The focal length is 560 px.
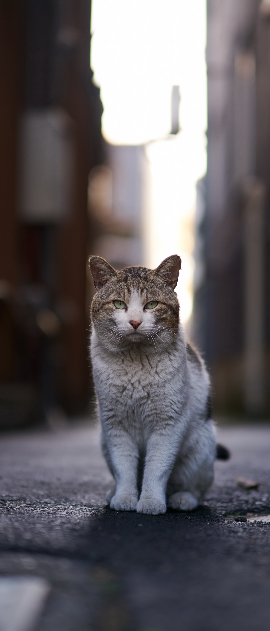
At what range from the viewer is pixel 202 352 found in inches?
126

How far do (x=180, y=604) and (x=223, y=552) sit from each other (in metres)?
0.43

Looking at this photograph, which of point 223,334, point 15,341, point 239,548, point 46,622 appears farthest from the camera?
point 223,334

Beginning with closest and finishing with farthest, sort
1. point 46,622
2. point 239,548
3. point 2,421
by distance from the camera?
1. point 46,622
2. point 239,548
3. point 2,421

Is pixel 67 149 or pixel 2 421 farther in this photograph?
pixel 67 149

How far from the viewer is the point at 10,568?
4.61ft

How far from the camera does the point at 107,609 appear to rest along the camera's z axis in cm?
122

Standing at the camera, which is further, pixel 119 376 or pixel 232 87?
pixel 232 87

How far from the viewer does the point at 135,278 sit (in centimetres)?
249

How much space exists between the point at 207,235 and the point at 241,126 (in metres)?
8.48

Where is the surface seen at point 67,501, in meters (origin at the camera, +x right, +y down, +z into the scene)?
(-0.29, 0.80, 2.44)

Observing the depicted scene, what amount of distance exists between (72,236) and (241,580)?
12508mm

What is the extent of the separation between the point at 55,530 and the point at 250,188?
973 centimetres

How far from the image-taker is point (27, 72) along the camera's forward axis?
27.9 ft

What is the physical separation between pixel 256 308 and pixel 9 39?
6.16 m

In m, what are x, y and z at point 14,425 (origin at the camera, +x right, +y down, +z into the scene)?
(-1.43, 1.30, 6.70)

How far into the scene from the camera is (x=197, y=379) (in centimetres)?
265

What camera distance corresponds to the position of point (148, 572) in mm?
1434

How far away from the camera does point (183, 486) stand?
8.24 feet

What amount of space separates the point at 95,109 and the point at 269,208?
9.45 meters

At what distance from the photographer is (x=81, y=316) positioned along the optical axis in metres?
14.2

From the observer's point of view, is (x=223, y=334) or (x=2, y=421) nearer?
(x=2, y=421)

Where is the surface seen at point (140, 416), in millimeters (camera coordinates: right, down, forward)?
(25, 414, 2316)
